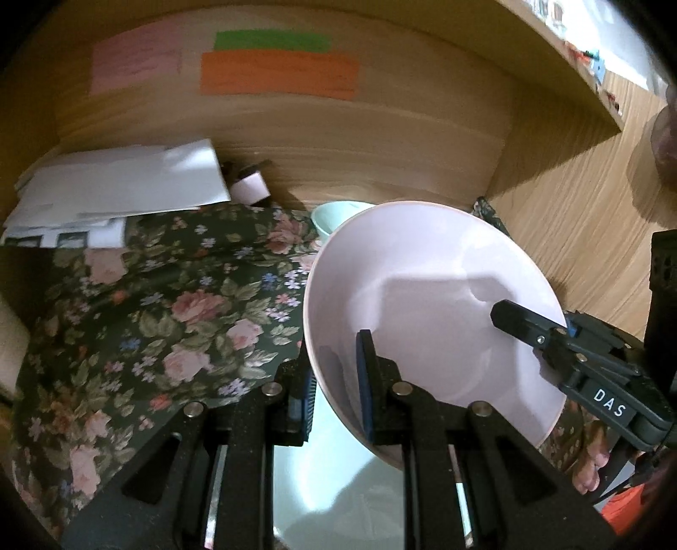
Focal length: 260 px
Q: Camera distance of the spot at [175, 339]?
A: 22.5cm
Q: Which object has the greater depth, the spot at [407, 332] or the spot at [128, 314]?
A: the spot at [128, 314]
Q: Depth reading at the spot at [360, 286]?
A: 15.0cm
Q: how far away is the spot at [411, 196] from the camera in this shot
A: 44.1cm
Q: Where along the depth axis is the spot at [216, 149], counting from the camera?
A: 30.1cm
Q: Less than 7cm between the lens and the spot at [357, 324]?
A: nope
